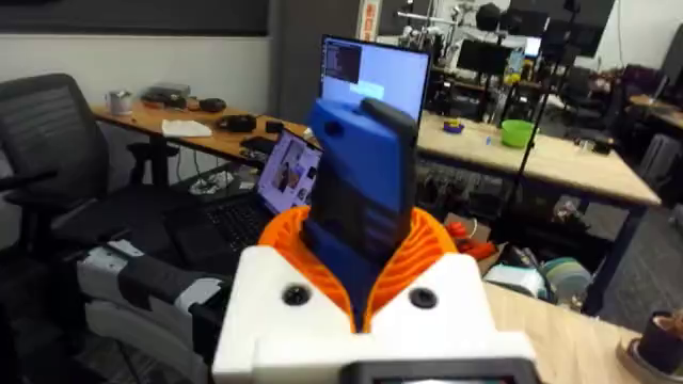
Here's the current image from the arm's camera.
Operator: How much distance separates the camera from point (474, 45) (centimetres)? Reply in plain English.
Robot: From where the picture was taken, point (474, 45) is about 494.7 centimetres away.
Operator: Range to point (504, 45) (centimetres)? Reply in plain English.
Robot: The camera is separated from point (504, 45) by 517.3 centimetres.
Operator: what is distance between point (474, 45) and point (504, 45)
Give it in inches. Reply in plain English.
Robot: The direct distance between point (474, 45) and point (504, 45) works out to 20.8 inches.
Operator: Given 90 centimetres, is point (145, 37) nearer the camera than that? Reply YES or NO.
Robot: NO
